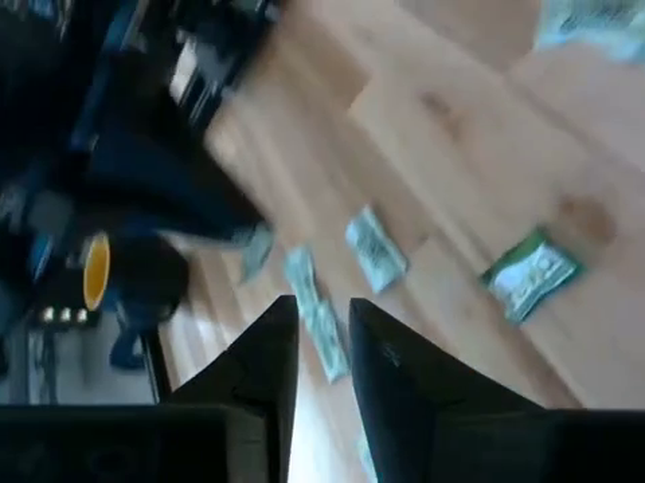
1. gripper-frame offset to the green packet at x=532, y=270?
123 mm right, 38 mm down and 123 mm forward
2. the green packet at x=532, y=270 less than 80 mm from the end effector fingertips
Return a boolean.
false
